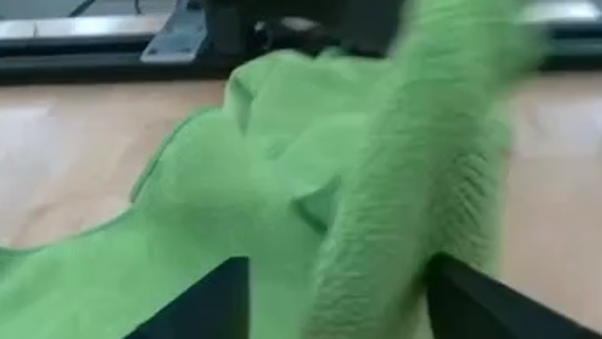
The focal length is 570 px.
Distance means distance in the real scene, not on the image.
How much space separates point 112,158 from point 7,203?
78 mm

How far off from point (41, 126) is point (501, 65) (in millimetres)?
441

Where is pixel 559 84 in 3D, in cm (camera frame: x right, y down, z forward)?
(21.3, -7.0, 47.3)

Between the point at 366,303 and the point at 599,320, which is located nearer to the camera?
the point at 366,303

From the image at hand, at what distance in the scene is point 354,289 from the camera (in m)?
0.10

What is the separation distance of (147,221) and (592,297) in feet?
0.81

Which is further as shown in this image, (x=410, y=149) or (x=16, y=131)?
(x=16, y=131)

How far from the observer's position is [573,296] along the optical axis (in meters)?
0.28

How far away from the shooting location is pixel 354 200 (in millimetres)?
100

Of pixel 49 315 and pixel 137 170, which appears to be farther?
pixel 137 170

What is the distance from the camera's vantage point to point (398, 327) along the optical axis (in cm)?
10.4

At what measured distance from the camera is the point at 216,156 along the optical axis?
352 millimetres

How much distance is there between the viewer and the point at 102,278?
1.012 feet

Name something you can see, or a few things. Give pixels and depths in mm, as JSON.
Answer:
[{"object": "green towel", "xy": [303, 200], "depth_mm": 322}]

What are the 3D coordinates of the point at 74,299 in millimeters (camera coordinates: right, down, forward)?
(-121, 70, 297)

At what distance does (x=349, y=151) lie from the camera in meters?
0.36

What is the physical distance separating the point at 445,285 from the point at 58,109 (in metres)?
0.46

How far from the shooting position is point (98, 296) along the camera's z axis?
0.30m
